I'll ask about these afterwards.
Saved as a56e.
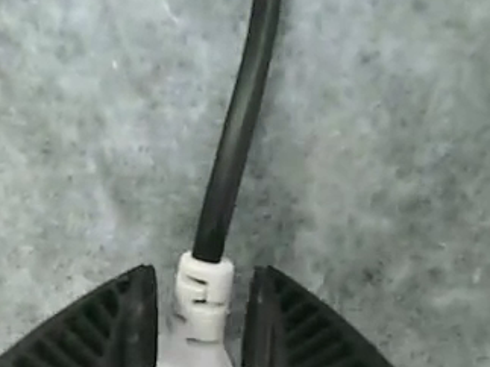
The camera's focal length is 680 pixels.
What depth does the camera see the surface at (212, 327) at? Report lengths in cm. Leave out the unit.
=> 12.2
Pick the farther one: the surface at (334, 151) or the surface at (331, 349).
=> surface at (334, 151)
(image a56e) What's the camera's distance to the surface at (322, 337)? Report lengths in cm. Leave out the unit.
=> 10.7
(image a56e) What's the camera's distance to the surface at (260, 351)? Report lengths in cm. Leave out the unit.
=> 11.3
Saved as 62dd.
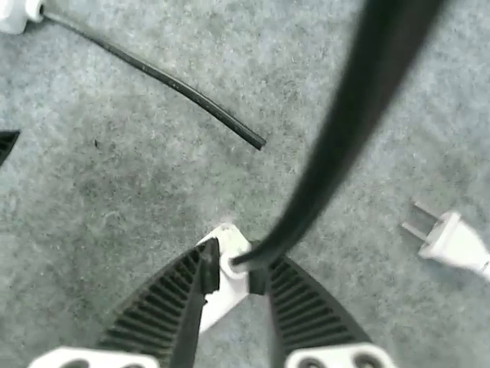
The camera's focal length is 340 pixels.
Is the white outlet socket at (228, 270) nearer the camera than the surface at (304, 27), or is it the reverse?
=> white outlet socket at (228, 270)
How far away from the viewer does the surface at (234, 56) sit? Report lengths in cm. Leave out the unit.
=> 15.8
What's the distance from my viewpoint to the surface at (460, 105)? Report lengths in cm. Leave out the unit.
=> 16.3
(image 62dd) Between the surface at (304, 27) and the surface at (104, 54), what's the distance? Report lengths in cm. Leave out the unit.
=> 9.1
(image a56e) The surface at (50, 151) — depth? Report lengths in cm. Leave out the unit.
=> 12.2
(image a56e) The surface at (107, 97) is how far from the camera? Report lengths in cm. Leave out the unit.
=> 12.1
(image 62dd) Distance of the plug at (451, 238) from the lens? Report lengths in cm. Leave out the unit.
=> 14.7
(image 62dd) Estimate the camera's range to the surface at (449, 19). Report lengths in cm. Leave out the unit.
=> 16.4
